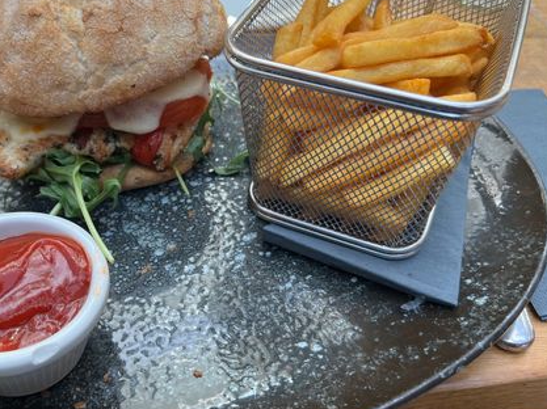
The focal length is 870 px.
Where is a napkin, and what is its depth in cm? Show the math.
Pixel: (412, 269)
Edges: (265, 240), (462, 243)
Size in pixels = sqrt((462 - 265)^2 + (243 - 240)^2) = 197 px
Actual size: about 7.9 cm
Distance from the camera = focal length * actual size / size in pixels = 870 * 7.9 / 197 = 34.9 cm
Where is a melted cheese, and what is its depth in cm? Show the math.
Pixel: (117, 114)
Edges: (1, 130), (209, 91)
Size in pixels = sqrt((209 - 1)^2 + (130 - 91)^2) = 212 px
Actual size: about 9.6 cm
Distance from the camera = focal length * actual size / size in pixels = 870 * 9.6 / 212 = 39.4 cm
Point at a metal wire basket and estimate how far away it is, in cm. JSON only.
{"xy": [362, 125], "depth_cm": 34.2}
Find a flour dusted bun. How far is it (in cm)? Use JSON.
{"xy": [95, 36], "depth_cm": 37.5}
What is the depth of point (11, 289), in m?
0.309
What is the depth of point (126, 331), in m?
0.338
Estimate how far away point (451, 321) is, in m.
0.333
